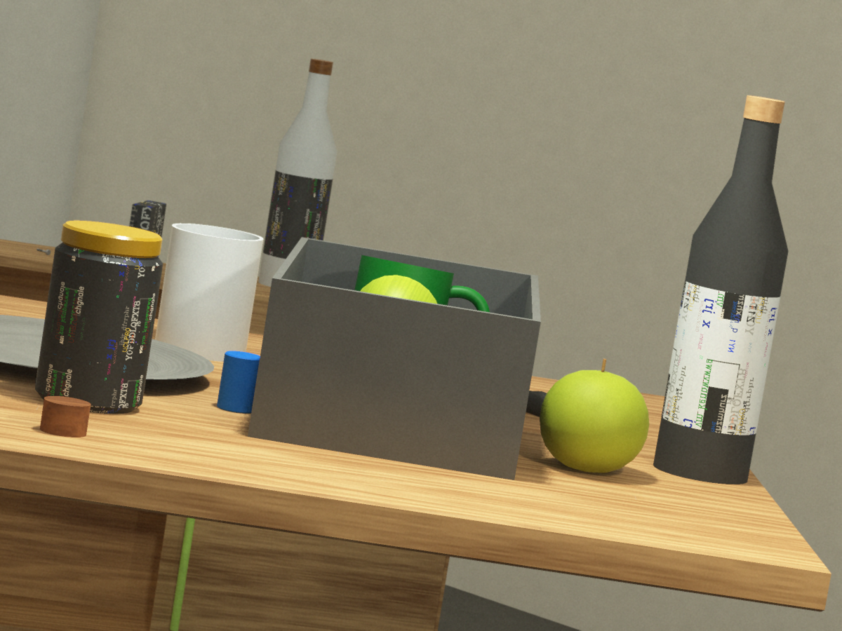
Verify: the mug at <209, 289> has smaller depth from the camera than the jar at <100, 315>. No
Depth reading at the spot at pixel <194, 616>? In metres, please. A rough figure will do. 3.8
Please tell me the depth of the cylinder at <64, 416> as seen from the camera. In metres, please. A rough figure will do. 2.1
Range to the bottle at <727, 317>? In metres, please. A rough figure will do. 2.3
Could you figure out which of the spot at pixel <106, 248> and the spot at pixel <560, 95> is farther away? spot at pixel <560, 95>
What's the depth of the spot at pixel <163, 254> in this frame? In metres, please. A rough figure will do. 6.1
